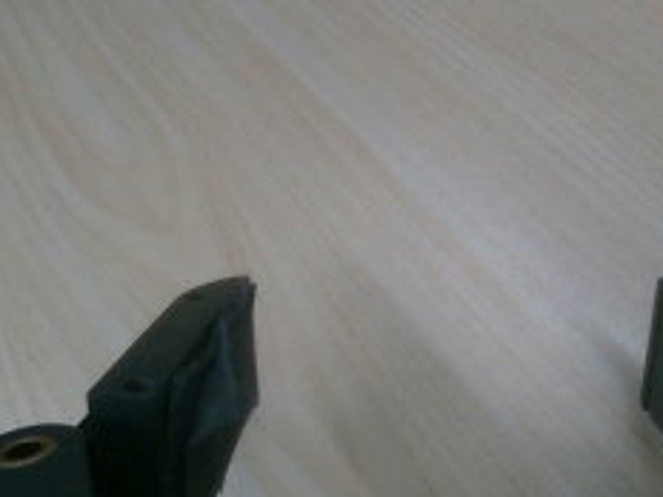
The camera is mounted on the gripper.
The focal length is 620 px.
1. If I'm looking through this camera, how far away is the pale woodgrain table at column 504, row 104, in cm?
14.3 cm
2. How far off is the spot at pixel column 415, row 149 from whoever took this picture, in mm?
143 mm
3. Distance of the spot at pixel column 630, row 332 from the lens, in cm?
11.3 cm
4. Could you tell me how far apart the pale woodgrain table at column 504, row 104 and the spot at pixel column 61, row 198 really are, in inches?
4.4 in
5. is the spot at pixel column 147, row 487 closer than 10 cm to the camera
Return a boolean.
True
